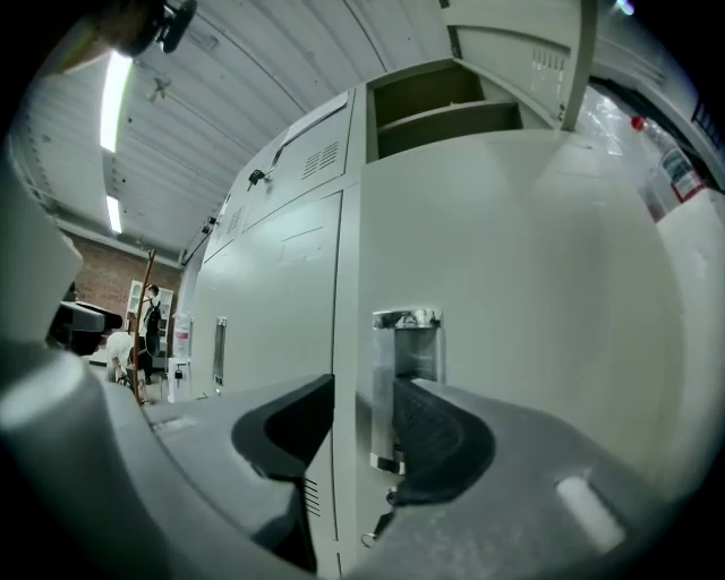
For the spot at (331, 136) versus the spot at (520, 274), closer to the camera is the spot at (520, 274).
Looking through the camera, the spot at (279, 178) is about 28.9 centimetres away.
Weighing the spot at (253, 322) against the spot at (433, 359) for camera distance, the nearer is the spot at (433, 359).
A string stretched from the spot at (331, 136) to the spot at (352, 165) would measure 13.9 centimetres.
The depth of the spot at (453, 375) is 10.3 centimetres.
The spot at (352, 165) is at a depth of 18.9 centimetres.
